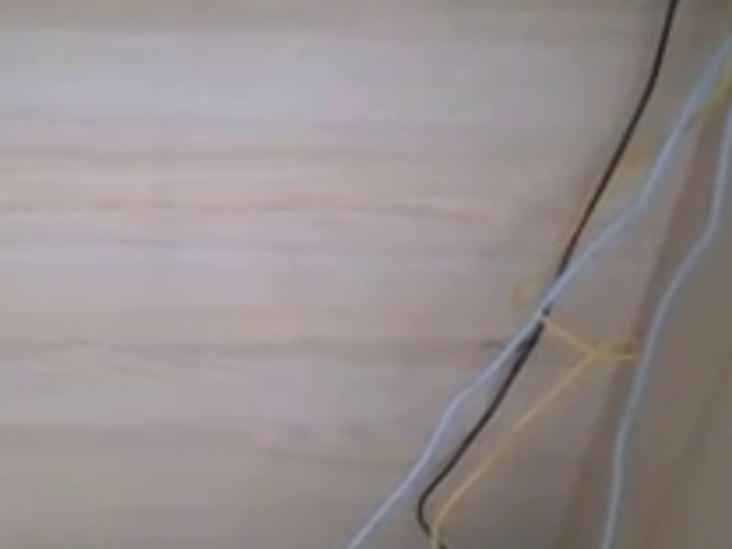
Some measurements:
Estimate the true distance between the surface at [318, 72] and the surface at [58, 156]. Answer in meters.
0.207
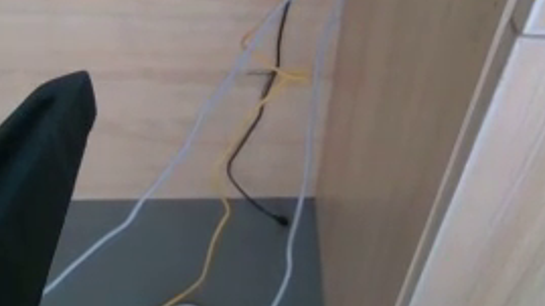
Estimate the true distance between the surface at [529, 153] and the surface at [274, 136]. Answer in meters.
0.753
